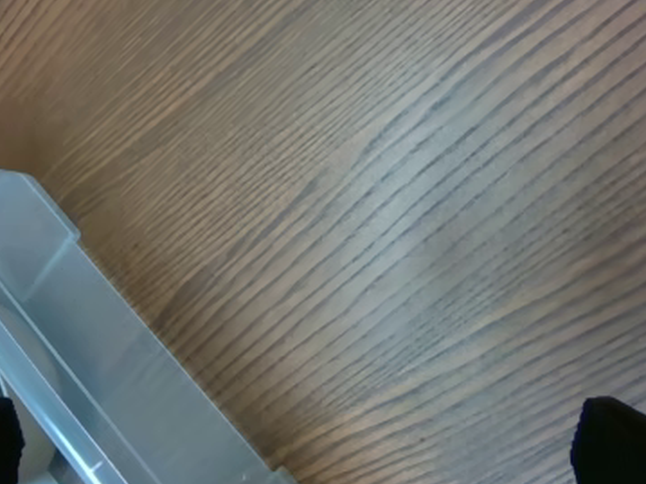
Depth comparison of the spot at (x=619, y=110) and the spot at (x=186, y=231): the farther is the spot at (x=186, y=231).
The camera sees the spot at (x=546, y=137) at a depth of 305 millimeters.
Seen from the camera, the spot at (x=547, y=295) lies at a depth of 312 millimeters.
Taking depth into account, the spot at (x=101, y=369) and the spot at (x=144, y=58) are 213 millimeters apart.
Measured from the camera, the spot at (x=101, y=369) is 399 millimeters away.
Relative to the camera, the spot at (x=153, y=180) sits at a depth of 374 millimeters.
